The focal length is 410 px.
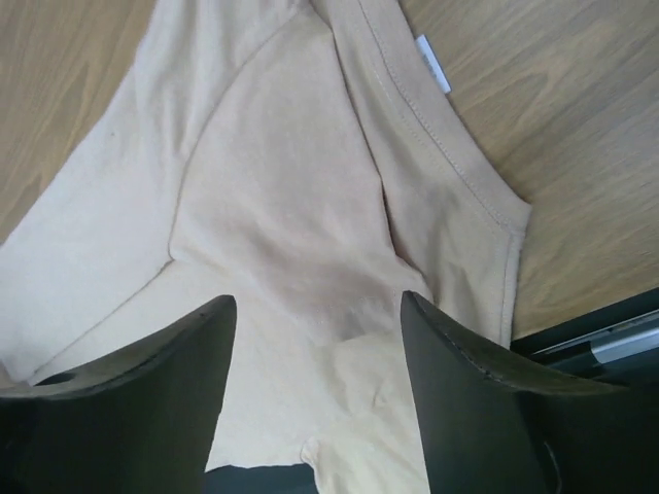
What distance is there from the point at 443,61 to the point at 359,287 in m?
0.139

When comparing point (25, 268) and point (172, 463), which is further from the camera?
point (25, 268)

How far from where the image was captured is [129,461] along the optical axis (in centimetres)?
7.2

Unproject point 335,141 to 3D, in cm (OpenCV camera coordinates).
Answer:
(0.2, -6.2, 23.4)

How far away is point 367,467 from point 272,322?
0.139 metres

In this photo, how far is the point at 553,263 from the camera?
0.209 m

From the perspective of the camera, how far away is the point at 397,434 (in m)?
0.295

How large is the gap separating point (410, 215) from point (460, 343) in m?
0.144

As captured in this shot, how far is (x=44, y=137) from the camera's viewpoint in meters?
0.339

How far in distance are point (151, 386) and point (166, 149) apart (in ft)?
0.802

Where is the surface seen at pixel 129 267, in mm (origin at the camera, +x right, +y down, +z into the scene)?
(-178, 15, 355)

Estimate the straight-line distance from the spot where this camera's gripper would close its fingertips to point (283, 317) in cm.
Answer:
15.7

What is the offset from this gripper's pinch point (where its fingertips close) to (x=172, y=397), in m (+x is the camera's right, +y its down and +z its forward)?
(-0.031, 0.014, -0.058)

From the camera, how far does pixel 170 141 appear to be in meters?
0.285

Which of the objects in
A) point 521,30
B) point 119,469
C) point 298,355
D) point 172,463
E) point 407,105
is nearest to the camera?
point 119,469

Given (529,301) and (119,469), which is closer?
(119,469)

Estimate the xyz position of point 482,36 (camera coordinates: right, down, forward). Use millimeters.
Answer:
(69, -98, 185)

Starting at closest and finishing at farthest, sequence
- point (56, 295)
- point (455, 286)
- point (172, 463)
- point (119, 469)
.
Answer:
point (119, 469) → point (172, 463) → point (455, 286) → point (56, 295)

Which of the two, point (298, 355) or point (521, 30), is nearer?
point (521, 30)

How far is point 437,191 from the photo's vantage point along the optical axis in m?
0.220

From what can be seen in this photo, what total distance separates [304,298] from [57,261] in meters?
0.279

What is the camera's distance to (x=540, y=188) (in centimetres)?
19.9

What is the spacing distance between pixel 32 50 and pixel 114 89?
8.5 cm

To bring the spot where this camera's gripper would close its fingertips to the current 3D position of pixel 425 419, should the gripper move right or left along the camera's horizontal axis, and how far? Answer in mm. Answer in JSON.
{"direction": "right", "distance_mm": 32}

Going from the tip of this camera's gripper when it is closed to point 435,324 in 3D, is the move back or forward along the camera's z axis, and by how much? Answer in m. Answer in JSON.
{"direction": "back", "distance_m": 0.041}

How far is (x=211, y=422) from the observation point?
0.120m

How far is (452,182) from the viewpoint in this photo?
21.5cm
